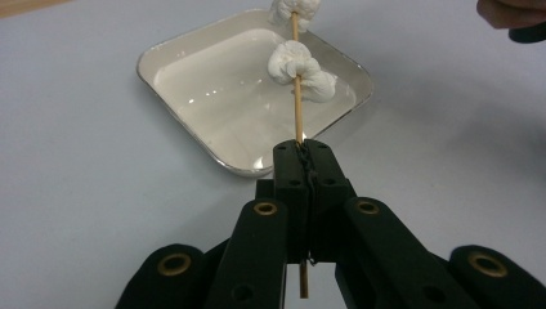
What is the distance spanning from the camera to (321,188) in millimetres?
69

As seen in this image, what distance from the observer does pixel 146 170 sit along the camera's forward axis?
187 millimetres

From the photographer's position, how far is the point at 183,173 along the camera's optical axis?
7.43 inches

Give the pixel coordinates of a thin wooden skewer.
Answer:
(296, 116)

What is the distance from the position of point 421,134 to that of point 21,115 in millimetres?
307

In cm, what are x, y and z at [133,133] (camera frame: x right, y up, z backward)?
(-10.2, 1.6, -20.4)

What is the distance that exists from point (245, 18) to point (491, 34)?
0.288m

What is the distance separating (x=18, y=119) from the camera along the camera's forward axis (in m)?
0.202

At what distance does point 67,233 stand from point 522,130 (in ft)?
1.149

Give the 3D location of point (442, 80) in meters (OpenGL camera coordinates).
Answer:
(0.164, 0.072, -0.269)

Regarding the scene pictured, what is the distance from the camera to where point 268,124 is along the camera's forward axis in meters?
0.217

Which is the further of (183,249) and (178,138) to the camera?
(178,138)

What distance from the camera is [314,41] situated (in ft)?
0.847

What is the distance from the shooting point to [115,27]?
0.890 ft

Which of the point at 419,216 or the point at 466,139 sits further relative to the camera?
the point at 466,139

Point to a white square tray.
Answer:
[197, 134]

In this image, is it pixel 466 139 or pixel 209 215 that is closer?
pixel 209 215

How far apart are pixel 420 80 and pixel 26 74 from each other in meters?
0.345

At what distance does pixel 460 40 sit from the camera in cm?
31.1
